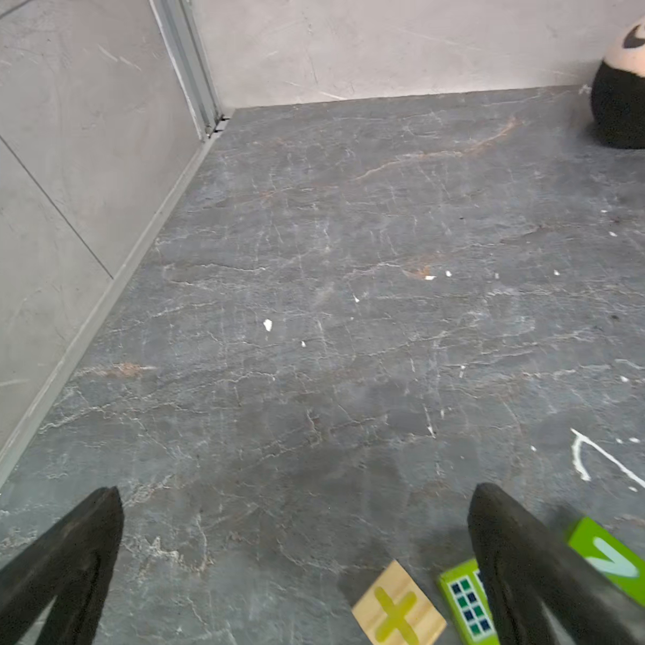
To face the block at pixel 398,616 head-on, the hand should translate 4 cm to the right and 10 cm down.
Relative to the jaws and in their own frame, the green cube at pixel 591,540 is 13 cm to the right, 7 cm down and 4 cm forward.
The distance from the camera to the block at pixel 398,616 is 16 cm.
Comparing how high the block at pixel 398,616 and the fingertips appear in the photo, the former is lower.
